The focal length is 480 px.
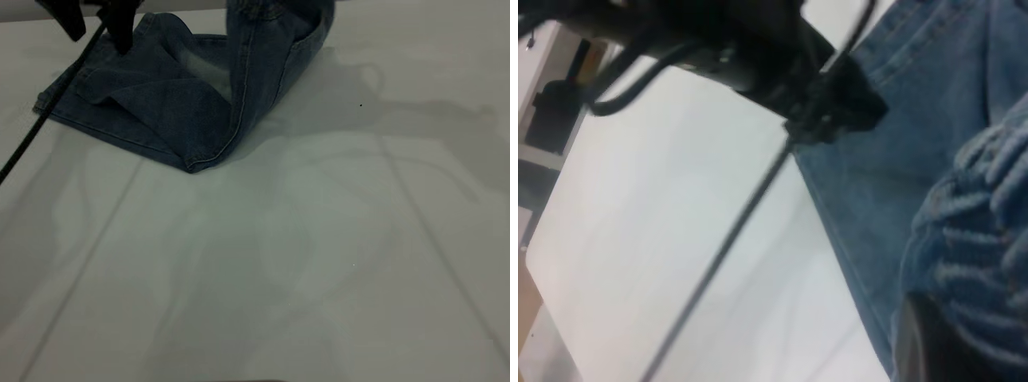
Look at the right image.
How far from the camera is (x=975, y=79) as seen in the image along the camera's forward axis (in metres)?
0.335

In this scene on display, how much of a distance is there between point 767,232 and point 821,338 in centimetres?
11.7

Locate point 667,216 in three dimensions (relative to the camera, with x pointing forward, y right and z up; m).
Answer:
(0.593, -0.124, -0.027)

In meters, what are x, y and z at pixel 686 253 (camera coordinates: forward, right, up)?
(0.552, -0.093, -0.067)

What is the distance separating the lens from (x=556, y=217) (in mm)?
835

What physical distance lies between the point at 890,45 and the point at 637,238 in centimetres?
40.0

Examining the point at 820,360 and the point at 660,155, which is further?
the point at 660,155

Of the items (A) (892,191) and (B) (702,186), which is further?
(B) (702,186)

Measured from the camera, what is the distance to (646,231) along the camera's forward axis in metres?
0.619

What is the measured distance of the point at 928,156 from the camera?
350mm

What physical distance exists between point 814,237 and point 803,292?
0.162 ft

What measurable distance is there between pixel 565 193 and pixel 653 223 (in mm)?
297

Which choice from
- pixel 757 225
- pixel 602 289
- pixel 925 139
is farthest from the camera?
pixel 602 289

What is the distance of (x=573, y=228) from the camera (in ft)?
2.541

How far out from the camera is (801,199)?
0.447 metres

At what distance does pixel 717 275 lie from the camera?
50.8cm

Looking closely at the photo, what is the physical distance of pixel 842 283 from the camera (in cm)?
39.6

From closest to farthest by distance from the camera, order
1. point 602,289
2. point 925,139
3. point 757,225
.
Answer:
point 925,139 → point 757,225 → point 602,289

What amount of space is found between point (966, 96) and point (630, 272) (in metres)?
0.460

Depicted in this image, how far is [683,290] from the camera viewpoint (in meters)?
0.543

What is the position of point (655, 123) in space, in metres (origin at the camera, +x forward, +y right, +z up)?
(0.658, -0.152, 0.097)

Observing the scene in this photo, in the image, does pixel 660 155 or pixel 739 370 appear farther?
pixel 660 155

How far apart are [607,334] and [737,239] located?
0.859 feet
